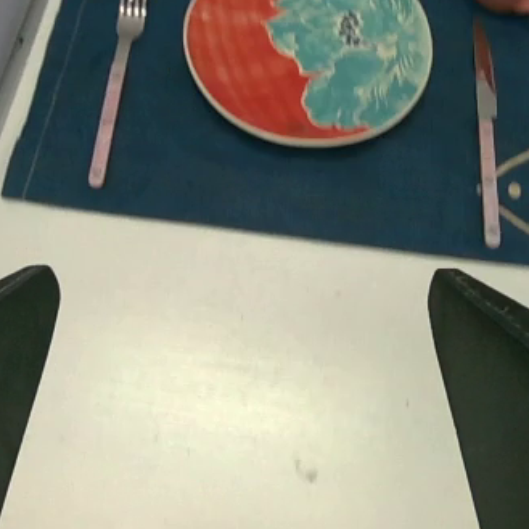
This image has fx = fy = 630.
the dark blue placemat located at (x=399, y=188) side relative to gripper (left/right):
Right.
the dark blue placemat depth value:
513 mm.
